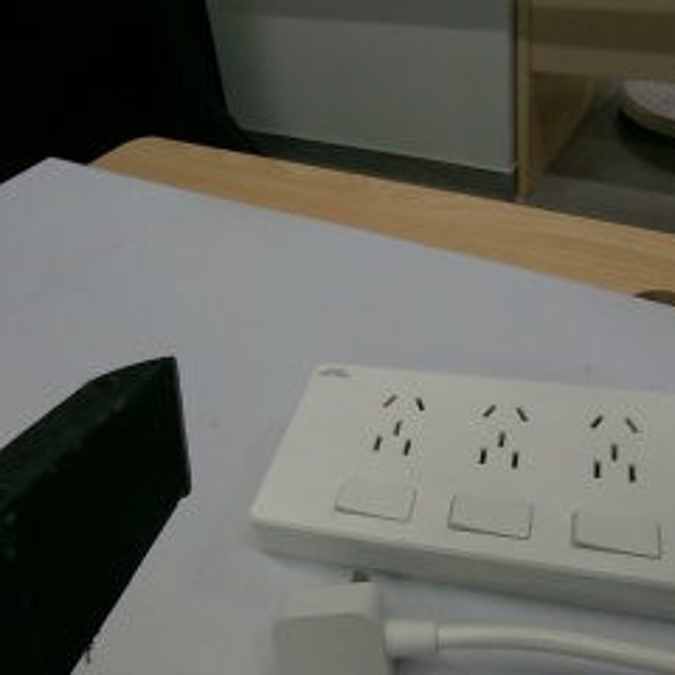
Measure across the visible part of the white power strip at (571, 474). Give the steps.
Physical size ~ 8.8 cm
Opposite edges: (551, 598), (586, 387)
Apparent size = sqrt((586 - 551)**2 + (598 - 387)**2) = 214 px
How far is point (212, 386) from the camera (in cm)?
32.5
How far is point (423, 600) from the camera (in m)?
0.227
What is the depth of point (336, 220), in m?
0.474
